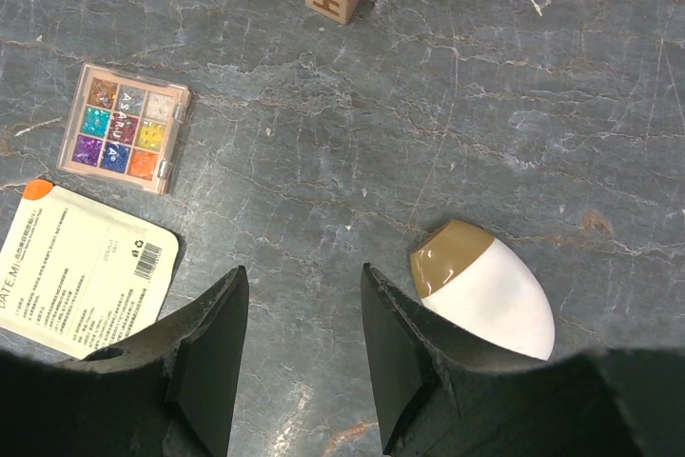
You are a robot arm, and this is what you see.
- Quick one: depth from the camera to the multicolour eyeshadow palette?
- 10.4 in
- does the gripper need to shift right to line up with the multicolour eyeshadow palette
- Nope
